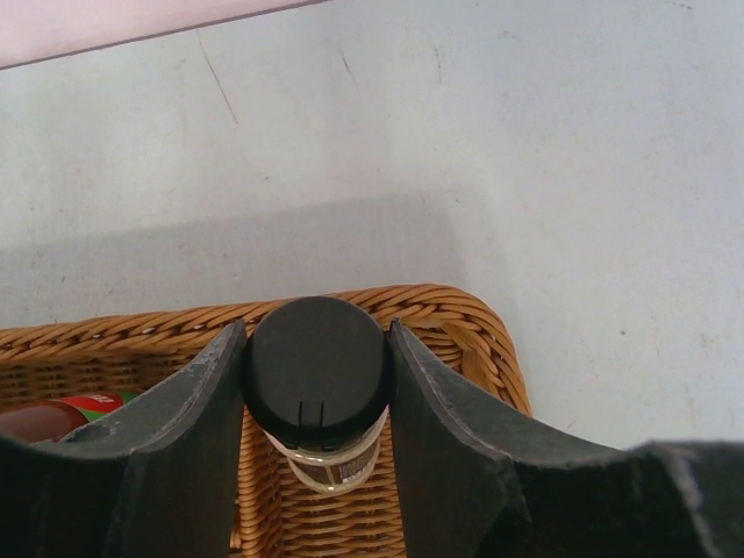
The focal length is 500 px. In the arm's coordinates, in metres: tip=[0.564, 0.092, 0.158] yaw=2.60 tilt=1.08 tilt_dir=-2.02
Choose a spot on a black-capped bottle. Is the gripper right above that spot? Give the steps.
Black-capped bottle: at (316, 381)
Going straight down, the gripper lands at: (318, 335)
Gap right in the image ≈ 0.006 m
Gap up in the image ≈ -0.013 m
Image right, in the arm's axes = (cos(yaw), sin(yaw)) = (cos(2.60), sin(2.60)) = (-0.857, 0.516)
Image up, in the arm's axes = (-sin(yaw), cos(yaw)) = (-0.516, -0.857)
Move = gap right × image right + gap up × image up = 0.006 × (-0.857, 0.516) + (-0.013) × (-0.516, -0.857) = (0.002, 0.014) m
Target = tip + move = (0.564, 0.092) + (0.002, 0.014) = (0.566, 0.106) m
Length of the move = √(0.002² + 0.014²) = 0.014 m
Lined up (within 0.02 m)? 0.014 < 0.02, so yes
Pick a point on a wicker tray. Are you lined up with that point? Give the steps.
Wicker tray: at (455, 312)
Going straight down, the gripper lands at: (318, 335)
Gap right in the image ≈ 0.046 m
Gap up in the image ≈ 0.014 m
Image right, in the arm's axes = (cos(yaw), sin(yaw)) = (cos(2.60), sin(2.60)) = (-0.857, 0.516)
Image up, in the arm's axes = (-sin(yaw), cos(yaw)) = (-0.516, -0.857)
Move = gap right × image right + gap up × image up = 0.046 × (-0.857, 0.516) + 0.014 × (-0.516, -0.857) = (-0.047, 0.012) m
Target = tip + move = (0.564, 0.092) + (-0.047, 0.012) = (0.517, 0.104) m
Length of the move = √((-0.047)² + 0.012²) = 0.049 m
Lined up (within 0.02 m)? 0.049 ≥ 0.02, so no
